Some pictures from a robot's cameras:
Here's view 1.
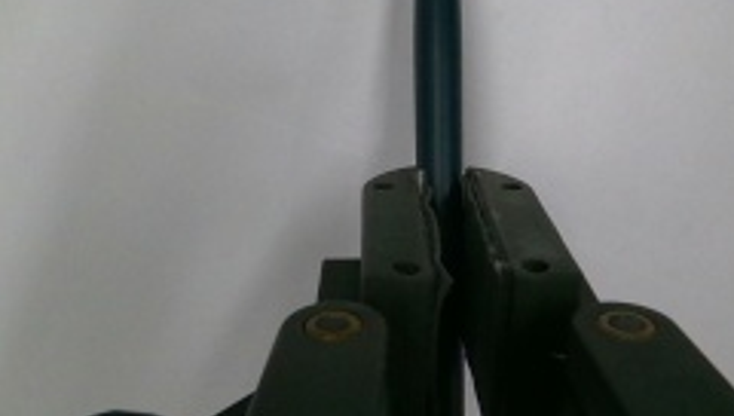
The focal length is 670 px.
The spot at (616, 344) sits 6.8 cm from the camera.
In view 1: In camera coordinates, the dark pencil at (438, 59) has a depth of 10.8 cm.
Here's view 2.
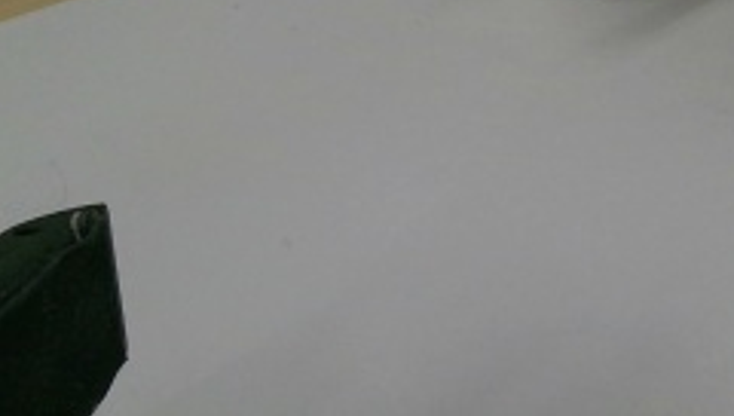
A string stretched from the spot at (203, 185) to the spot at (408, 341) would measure 10.0 cm.
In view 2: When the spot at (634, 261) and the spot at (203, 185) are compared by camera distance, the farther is the spot at (203, 185).
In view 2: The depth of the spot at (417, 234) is 21.1 cm.
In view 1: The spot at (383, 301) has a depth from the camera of 7.7 cm.
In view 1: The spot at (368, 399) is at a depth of 6.1 cm.
